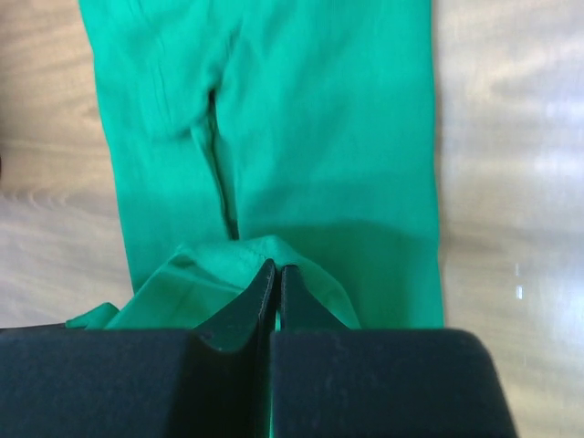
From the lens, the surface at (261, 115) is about 20.7 centimetres away.
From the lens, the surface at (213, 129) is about 23.1 centimetres away.
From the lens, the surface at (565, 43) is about 14.0 centimetres away.
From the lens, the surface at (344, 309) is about 19.1 centimetres away.
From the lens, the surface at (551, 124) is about 14.7 centimetres away.
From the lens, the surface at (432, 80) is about 16.4 centimetres away.
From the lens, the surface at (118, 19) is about 24.7 centimetres away.
